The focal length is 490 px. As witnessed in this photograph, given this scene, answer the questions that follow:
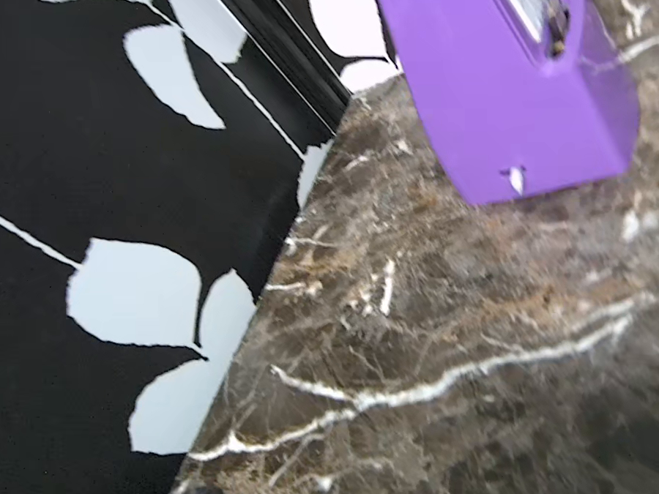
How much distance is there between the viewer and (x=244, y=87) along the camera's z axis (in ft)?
1.63

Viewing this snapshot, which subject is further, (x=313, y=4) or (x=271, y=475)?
(x=313, y=4)

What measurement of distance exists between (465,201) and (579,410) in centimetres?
15.2

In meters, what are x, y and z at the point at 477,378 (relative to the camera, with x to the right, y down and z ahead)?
(0.071, 0.059, 0.227)

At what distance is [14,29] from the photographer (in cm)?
37.9

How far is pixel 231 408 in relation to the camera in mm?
353

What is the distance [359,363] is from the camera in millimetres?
291

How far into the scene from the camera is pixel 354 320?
0.32 metres

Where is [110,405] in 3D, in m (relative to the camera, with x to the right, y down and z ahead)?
(-0.138, 0.099, 0.381)

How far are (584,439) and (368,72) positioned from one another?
1.384 ft

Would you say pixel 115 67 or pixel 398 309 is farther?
pixel 115 67

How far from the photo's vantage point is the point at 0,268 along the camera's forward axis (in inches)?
14.00

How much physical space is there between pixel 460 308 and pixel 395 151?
7.07 inches

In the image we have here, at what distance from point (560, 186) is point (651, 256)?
0.07 metres

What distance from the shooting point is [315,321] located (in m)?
0.34

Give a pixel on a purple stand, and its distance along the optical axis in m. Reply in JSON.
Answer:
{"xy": [491, 71], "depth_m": 0.233}

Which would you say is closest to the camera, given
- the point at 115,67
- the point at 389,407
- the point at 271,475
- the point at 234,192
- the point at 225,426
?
the point at 389,407

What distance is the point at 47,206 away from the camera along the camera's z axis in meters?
0.38
